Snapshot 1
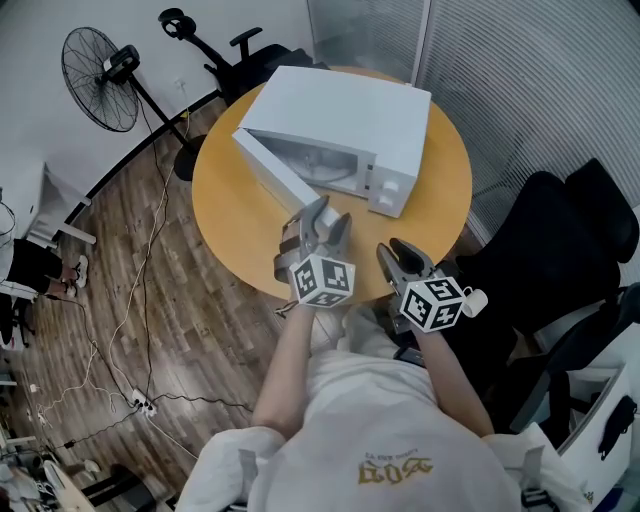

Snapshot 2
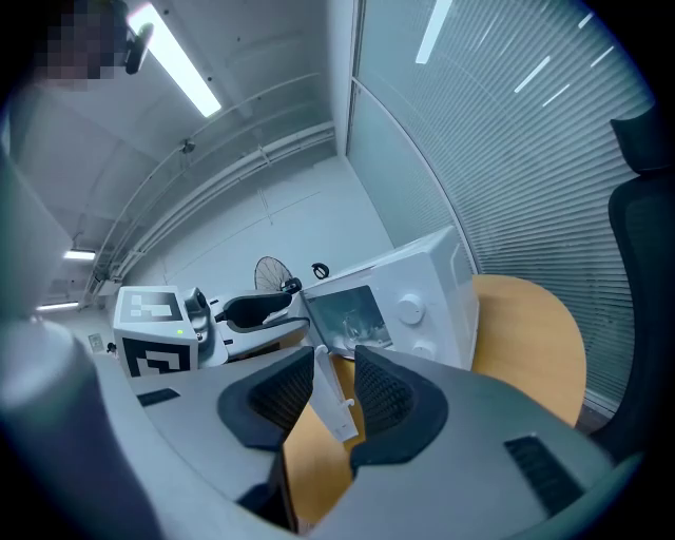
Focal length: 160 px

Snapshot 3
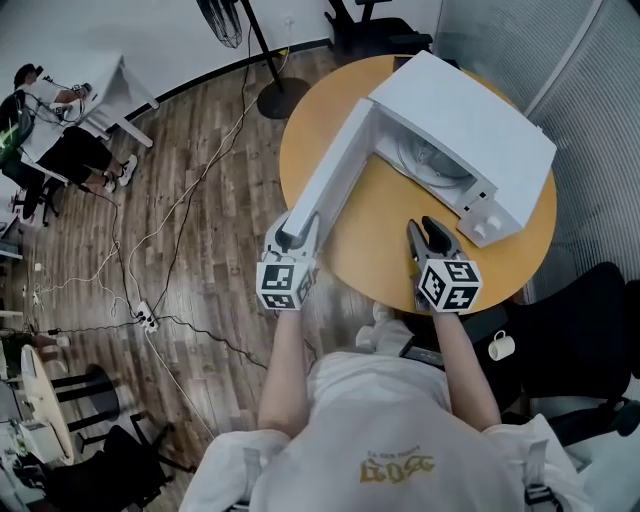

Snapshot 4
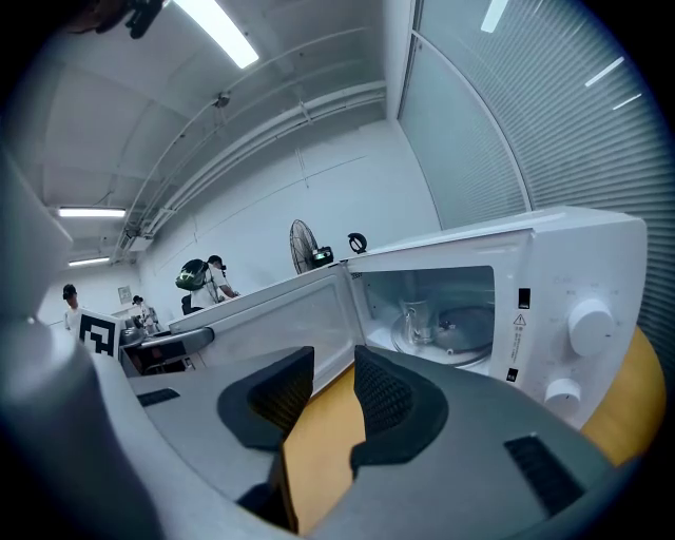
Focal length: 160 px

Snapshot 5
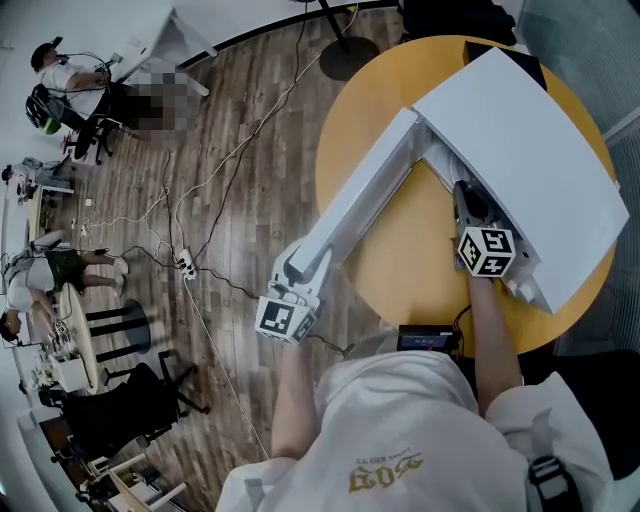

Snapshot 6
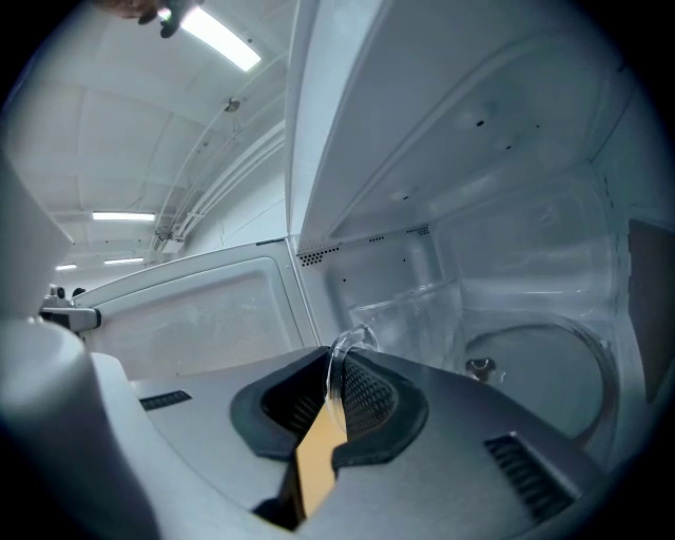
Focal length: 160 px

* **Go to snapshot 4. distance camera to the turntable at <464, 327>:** 0.27 meters.
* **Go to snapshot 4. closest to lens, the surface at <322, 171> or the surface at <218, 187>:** The surface at <322, 171>.
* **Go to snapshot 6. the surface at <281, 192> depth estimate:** 2.22 meters.
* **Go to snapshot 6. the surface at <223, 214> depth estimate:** 2.80 meters.
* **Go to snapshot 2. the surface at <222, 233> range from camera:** 2.20 meters.
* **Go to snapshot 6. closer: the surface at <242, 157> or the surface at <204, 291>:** The surface at <204, 291>.
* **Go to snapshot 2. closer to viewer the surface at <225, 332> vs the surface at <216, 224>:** The surface at <225, 332>.
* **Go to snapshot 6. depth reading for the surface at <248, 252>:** 0.20 meters.
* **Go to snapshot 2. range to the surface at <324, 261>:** 2.08 meters.
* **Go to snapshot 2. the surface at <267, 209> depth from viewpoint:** 2.18 meters.
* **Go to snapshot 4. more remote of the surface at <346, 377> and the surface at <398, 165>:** The surface at <398, 165>.
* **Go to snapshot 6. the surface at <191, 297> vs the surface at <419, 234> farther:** The surface at <419, 234>.
